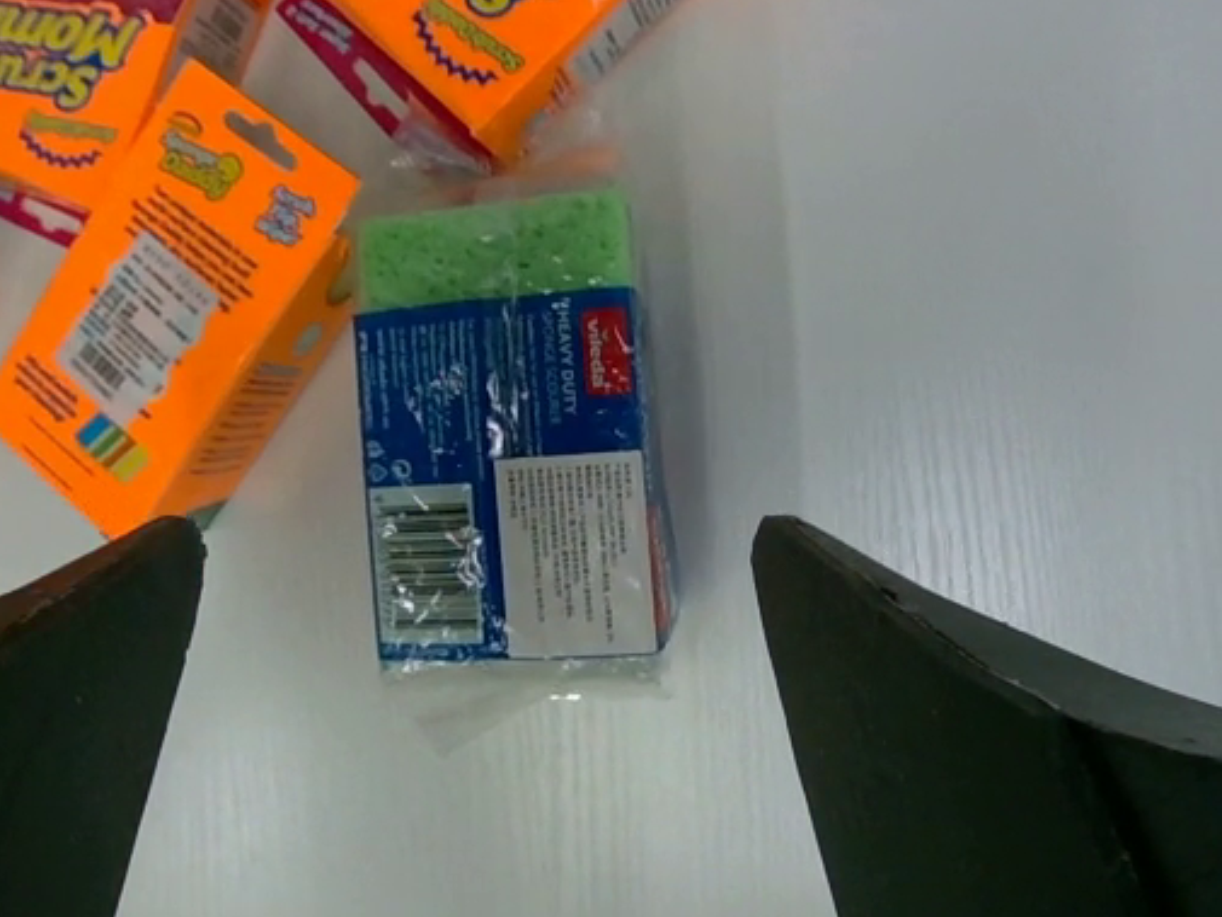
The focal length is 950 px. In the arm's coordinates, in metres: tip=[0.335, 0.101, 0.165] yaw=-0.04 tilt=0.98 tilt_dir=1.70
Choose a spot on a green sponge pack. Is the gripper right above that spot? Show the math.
Green sponge pack: pixel (509, 453)
Where the gripper would land: (561, 521)
Error right in the image ≈ -0.013 m
Error up in the image ≈ 0.017 m
Image right, in the arm's axes = (cos(yaw), sin(yaw)) = (cos(-0.04), sin(-0.04)) = (0.999, -0.040)
Image up, in the arm's axes = (-sin(yaw), cos(yaw)) = (0.040, 0.999)
Move = error right × image right + error up × image up = -0.013 × (0.999, -0.040) + 0.017 × (0.040, 0.999) = (-0.012, 0.018) m
New position = tip + move = (0.335, 0.101) + (-0.012, 0.018) = (0.323, 0.119) m
Distance to move = √((-0.012)² + 0.018²) = 0.022 m
Lined up (within 0.02 m)? 0.022 ≥ 0.02, so no
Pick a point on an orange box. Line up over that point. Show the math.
Orange box: pixel (192, 308)
Where the gripper would land: (561, 521)
Error right in the image ≈ -0.111 m
Error up in the image ≈ 0.060 m
Image right, in the arm's axes = (cos(yaw), sin(yaw)) = (cos(-0.04), sin(-0.04)) = (0.999, -0.040)
Image up, in the arm's axes = (-sin(yaw), cos(yaw)) = (0.040, 0.999)
Move = error right × image right + error up × image up = -0.111 × (0.999, -0.040) + 0.060 × (0.040, 0.999) = (-0.108, 0.064) m
New position = tip + move = (0.335, 0.101) + (-0.108, 0.064) = (0.227, 0.165) m
Distance to move = √((-0.108)² + 0.064²) = 0.126 m
Lined up already (within 0.02 m)? 0.126 ≥ 0.02, so no
